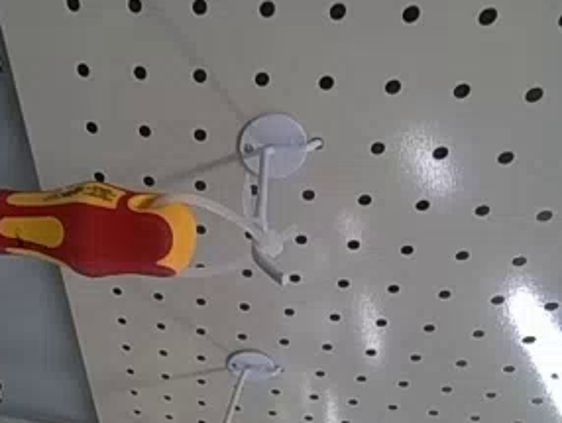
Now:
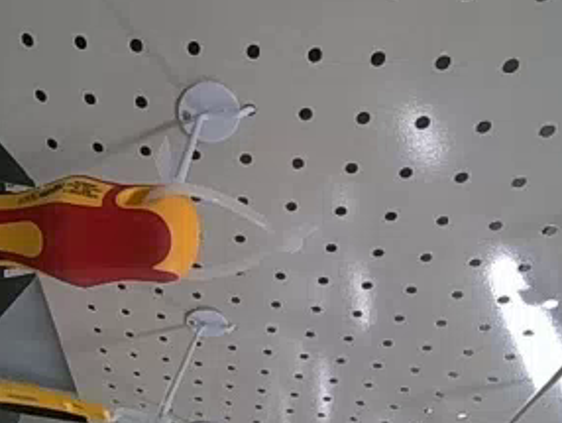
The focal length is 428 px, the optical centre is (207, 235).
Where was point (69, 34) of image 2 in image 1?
[126, 65]
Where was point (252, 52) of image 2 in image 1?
[325, 83]
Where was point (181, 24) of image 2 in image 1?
[247, 54]
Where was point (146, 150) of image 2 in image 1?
[201, 185]
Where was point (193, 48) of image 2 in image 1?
[261, 79]
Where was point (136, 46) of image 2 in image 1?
[200, 76]
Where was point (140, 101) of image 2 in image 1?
[199, 133]
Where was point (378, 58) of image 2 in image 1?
[461, 90]
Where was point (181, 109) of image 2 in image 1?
[243, 142]
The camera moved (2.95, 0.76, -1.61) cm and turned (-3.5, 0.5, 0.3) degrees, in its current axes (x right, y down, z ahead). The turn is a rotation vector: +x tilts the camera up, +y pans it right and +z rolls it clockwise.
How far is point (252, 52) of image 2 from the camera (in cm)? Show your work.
Match in image 1: (325, 83)
Lens distortion: small
With the camera's turn undone = (325, 83) rotated by (3.5, -0.5, -0.3) degrees = (323, 53)
Disparity in x = 323 - 252 = 71 px
Pixels from centre = 323 - 207 = 116 px
Depth = (focal length * move right - pixels from centre * move ahead) / disparity = (428 * 2.95 - 116 * (-1.61)) / 71 = (1262.6 - (-186.76)) / 71 = 1449.36 / 71 = 20.4 cm
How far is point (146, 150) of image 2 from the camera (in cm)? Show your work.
Match in image 1: (201, 185)
Lens distortion: small
With the camera's turn undone = (201, 185) rotated by (3.5, -0.5, -0.3) degrees = (197, 158)
Disparity in x = 197 - 146 = 51 px
Pixels from centre = 197 - 207 = -10 px
Depth = (focal length * move right - pixels from centre * move ahead) / disparity = (428 * 2.95 - (-10) * (-1.61)) / 51 = (1262.6 - 16.1) / 51 = 1246.5 / 51 = 24.4 cm
